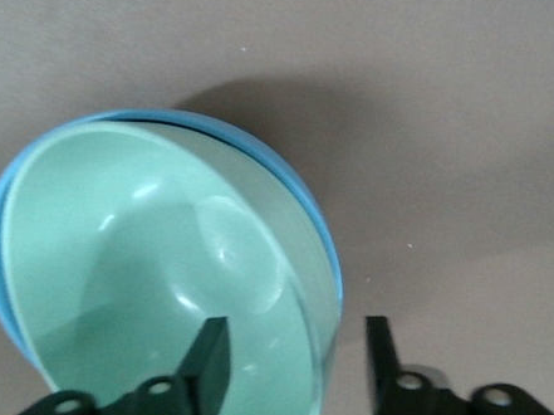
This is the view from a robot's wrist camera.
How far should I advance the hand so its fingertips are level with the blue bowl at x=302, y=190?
0.5 centimetres
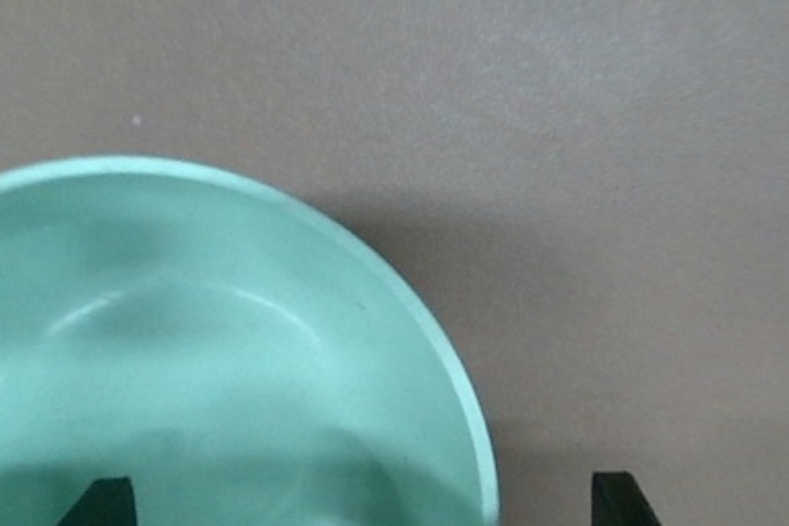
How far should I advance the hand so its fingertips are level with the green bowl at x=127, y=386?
2.4 centimetres
